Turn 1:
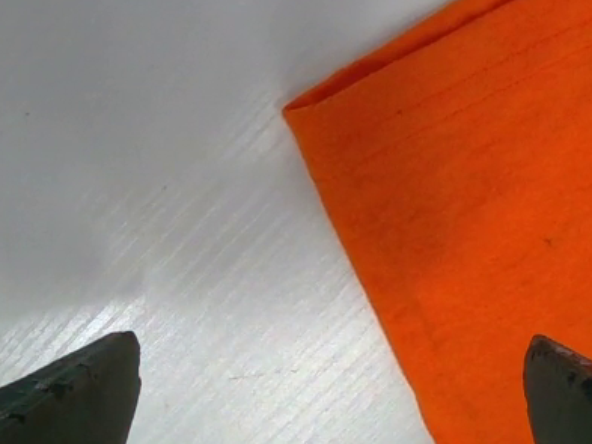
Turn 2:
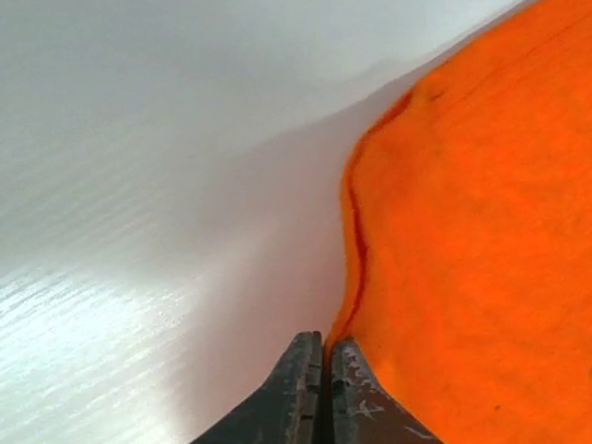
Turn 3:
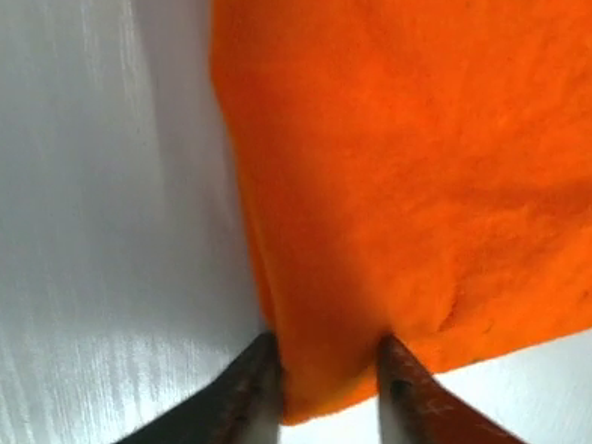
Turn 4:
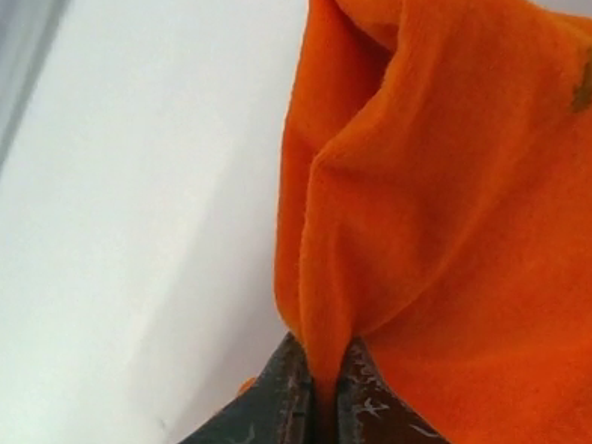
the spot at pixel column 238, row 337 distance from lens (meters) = 0.228
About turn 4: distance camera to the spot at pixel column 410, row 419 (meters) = 0.092
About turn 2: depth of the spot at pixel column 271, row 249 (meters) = 0.212
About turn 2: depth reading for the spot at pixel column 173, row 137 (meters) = 0.192
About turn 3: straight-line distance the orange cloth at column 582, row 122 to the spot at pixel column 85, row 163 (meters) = 0.109
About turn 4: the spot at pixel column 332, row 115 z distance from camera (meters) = 0.142
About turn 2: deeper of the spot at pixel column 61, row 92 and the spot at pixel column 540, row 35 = spot at pixel column 540, row 35
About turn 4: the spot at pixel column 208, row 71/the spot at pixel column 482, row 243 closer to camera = spot at pixel column 482, row 243
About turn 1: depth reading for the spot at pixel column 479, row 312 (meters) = 0.201
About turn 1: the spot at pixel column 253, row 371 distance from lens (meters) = 0.189
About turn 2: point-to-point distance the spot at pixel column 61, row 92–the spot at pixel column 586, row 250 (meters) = 0.197
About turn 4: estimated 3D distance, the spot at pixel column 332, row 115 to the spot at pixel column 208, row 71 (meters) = 0.095
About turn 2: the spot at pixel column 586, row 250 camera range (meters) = 0.251
